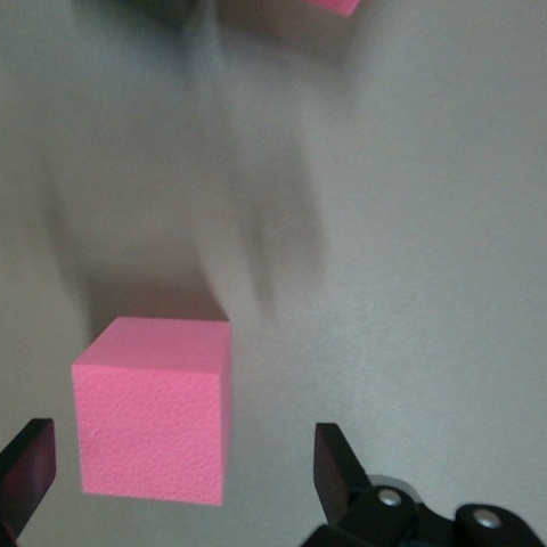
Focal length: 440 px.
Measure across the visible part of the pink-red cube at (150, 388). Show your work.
Actual size ≈ 8.1 cm
Edges: (147, 498), (153, 318)
Apparent size = √((153 − 147)² + (498 − 318)²) = 180 px
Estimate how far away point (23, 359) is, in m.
0.240
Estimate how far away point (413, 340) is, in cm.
21.3
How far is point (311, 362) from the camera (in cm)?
22.2
